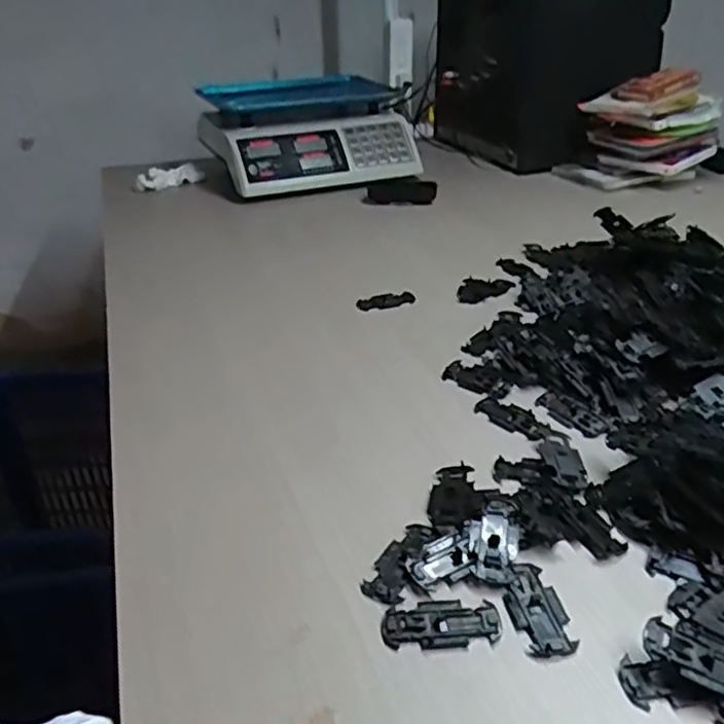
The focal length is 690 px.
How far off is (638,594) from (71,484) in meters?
1.26

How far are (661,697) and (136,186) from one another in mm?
1105

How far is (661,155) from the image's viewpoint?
1.11 metres

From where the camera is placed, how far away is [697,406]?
555 millimetres

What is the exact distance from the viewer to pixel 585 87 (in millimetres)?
1193

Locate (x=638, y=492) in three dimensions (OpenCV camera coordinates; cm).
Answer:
(18.6, 8.7, 46.0)

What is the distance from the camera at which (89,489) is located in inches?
56.46

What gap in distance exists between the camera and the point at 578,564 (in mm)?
428

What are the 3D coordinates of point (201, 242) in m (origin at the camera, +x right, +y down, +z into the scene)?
(-0.277, -0.206, 1.179)

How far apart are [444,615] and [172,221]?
962 mm

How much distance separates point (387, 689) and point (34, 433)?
3.735ft

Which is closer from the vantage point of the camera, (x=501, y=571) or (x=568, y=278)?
(x=501, y=571)

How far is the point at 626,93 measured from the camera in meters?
1.11

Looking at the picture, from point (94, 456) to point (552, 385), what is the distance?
1.07 meters

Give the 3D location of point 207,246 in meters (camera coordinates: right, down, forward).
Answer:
(-0.267, -0.199, 1.180)

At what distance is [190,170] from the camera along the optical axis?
1.24m

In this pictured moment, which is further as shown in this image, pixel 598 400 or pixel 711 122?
pixel 711 122

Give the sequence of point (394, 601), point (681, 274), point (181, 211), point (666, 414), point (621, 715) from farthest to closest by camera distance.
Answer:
point (181, 211) > point (681, 274) > point (666, 414) > point (394, 601) > point (621, 715)

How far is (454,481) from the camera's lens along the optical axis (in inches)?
19.20

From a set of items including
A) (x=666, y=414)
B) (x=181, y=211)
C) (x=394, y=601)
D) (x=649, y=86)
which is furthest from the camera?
(x=181, y=211)

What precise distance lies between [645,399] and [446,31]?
3.316 ft

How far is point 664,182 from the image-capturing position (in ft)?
3.74

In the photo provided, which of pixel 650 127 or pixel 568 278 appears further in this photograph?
pixel 650 127
